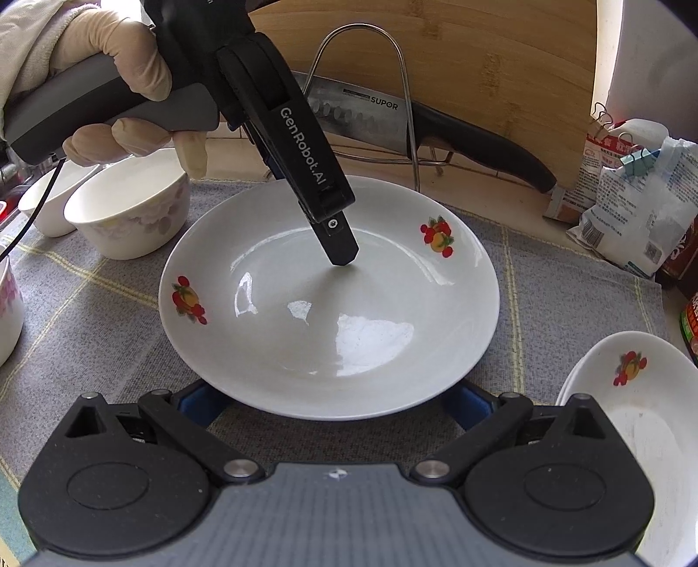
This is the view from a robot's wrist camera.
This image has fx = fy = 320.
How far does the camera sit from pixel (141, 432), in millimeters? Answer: 76 millimetres
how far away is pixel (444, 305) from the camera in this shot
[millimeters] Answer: 173 millimetres
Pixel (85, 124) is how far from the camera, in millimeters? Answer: 102 millimetres
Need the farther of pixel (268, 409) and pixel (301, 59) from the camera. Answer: Pixel (301, 59)
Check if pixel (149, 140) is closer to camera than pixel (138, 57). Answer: Nope
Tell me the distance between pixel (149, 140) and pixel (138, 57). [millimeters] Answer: 47 millimetres
